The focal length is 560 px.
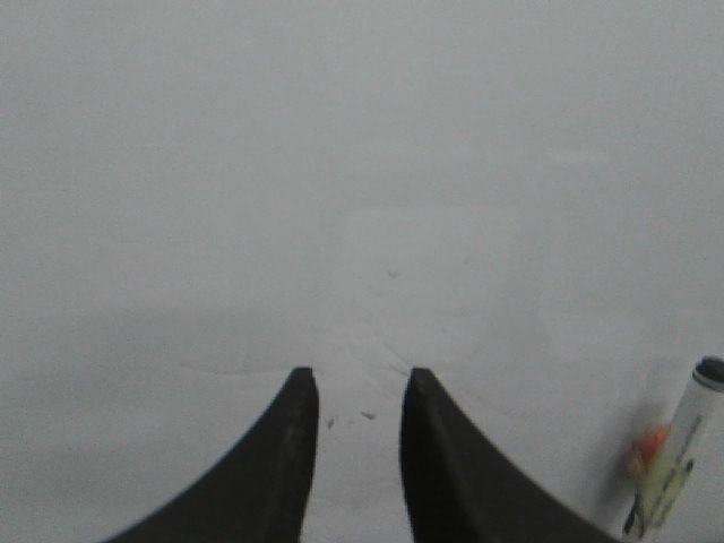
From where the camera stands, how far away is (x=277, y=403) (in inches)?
4.61

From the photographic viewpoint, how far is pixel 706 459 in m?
0.290

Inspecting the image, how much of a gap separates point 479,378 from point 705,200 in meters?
0.118

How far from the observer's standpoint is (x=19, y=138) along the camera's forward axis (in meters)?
0.187

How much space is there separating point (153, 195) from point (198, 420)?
0.330ft

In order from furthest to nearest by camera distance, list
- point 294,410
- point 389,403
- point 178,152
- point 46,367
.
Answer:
point 389,403 > point 46,367 > point 178,152 > point 294,410

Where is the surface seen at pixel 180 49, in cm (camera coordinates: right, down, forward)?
(-5.9, -6.5, 18.3)

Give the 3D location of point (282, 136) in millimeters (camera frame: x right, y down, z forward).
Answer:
(-28, -40, 197)

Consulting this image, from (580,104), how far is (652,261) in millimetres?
78

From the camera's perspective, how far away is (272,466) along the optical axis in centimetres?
9.8

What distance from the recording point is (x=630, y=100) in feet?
0.684

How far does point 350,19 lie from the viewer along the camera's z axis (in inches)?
7.30

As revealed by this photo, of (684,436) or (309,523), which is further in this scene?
(309,523)

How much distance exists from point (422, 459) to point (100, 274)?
0.146 m

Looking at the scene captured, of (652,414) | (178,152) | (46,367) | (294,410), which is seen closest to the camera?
(294,410)

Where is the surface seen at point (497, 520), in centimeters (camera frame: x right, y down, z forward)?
(2.0, 4.0, 8.3)

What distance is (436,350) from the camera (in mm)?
241

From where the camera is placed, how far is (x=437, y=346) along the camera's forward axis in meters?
0.241

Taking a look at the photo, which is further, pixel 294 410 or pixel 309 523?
pixel 309 523

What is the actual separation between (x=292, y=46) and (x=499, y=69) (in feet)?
0.239

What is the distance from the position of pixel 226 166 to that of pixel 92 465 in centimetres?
14.6

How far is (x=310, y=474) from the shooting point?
5.41 inches

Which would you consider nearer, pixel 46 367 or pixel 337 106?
pixel 337 106
